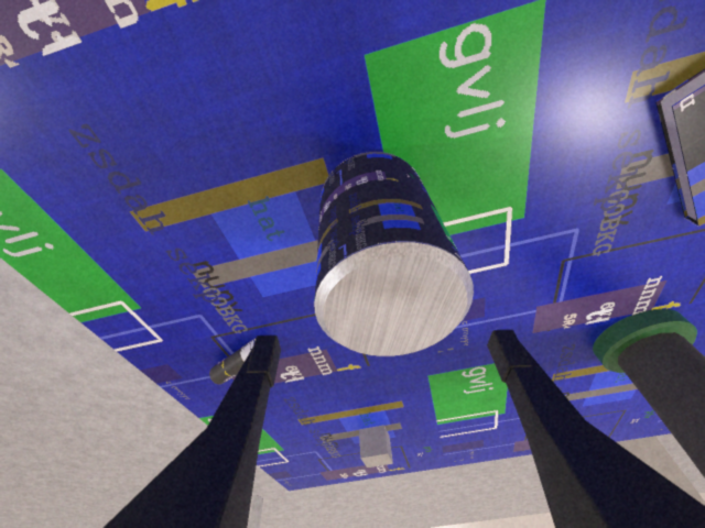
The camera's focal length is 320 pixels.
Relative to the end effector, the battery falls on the left.
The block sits 0.389 metres from the gripper's fingertips.
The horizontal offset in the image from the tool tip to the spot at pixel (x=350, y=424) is 0.014 metres left.
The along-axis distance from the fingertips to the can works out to 0.022 metres.
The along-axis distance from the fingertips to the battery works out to 0.110 metres.
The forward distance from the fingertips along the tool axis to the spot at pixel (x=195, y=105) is 0.127 metres.
